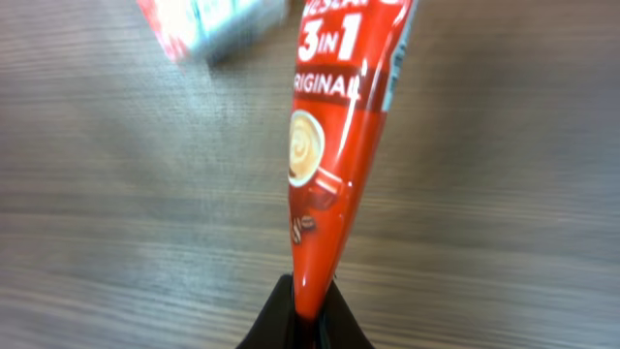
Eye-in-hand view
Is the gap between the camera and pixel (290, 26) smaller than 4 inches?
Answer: No
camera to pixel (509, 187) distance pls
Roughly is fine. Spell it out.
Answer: Five inches
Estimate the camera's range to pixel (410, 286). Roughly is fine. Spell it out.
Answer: Six inches
